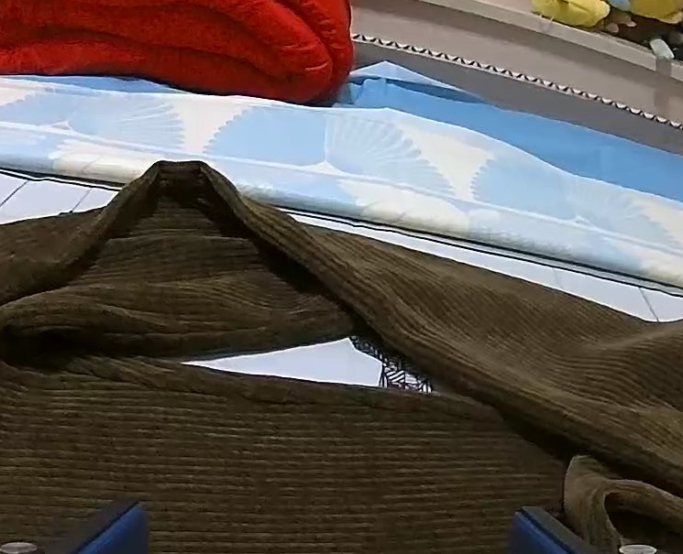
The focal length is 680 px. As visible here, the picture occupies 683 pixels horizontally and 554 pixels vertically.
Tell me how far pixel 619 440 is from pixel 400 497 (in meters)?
0.135

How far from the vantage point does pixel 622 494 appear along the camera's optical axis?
0.346 meters

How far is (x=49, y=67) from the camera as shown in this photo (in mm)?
826

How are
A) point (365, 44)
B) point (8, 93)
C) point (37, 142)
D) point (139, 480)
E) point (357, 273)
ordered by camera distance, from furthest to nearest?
point (365, 44) → point (8, 93) → point (37, 142) → point (357, 273) → point (139, 480)

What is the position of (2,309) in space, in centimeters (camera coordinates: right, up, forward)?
(-20.0, -1.5, 37.1)

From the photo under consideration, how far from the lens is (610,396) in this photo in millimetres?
405

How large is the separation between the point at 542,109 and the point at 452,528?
0.928 meters

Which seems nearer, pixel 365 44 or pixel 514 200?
pixel 514 200

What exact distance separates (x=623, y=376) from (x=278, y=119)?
514mm

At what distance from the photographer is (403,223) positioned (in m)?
0.634

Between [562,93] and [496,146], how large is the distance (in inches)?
19.77

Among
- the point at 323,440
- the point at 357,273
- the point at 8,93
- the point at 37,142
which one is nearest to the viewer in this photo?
the point at 323,440

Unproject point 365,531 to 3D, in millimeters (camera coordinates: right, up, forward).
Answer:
(12, -125, 321)

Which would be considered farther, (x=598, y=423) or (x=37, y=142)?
(x=37, y=142)

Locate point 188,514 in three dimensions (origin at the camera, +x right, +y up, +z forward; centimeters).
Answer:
(-7.4, -11.2, 30.8)

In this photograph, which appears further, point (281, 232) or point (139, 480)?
point (281, 232)

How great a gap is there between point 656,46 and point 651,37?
0.064m

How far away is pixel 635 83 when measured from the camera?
1.258 meters

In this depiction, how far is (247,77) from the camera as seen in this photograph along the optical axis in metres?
0.834

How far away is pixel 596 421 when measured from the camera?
14.87 inches

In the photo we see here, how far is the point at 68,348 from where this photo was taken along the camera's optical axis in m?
0.389

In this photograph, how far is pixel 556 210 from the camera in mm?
734

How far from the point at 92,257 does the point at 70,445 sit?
18.1cm
